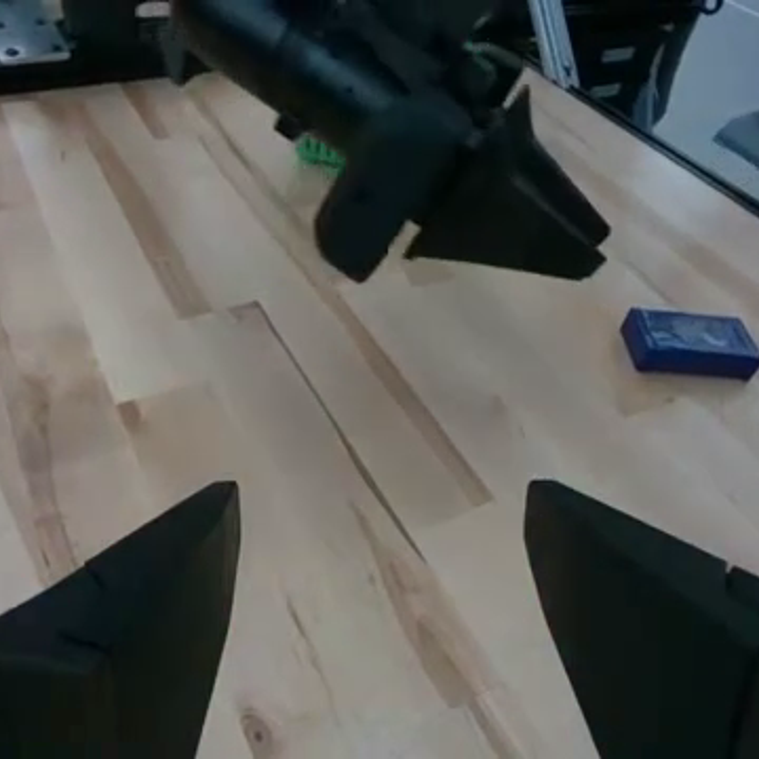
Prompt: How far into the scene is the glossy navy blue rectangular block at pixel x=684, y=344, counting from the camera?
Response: I'd say 34.4 centimetres.

